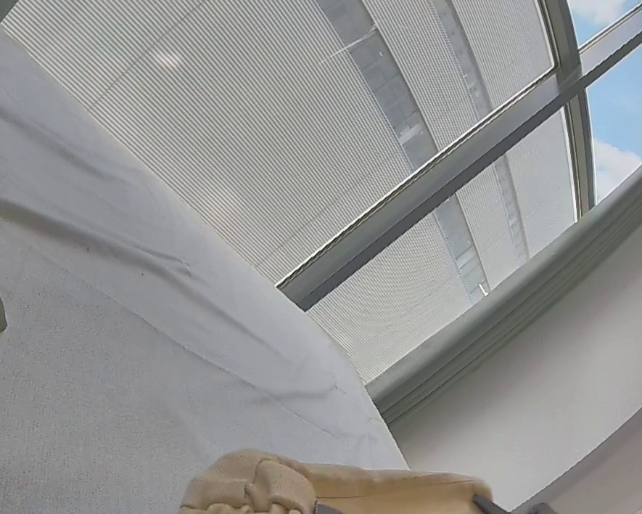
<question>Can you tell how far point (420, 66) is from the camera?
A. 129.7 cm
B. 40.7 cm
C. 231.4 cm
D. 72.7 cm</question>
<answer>A</answer>
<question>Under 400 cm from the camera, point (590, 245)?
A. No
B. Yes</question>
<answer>B</answer>
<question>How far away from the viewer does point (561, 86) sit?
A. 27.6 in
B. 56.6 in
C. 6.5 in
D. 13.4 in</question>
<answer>B</answer>
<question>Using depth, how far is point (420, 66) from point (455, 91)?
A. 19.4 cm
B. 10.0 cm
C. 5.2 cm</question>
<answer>A</answer>
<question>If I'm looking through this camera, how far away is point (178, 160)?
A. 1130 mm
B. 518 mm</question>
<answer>A</answer>
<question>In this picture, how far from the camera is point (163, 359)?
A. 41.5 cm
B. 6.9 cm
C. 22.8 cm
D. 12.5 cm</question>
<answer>A</answer>
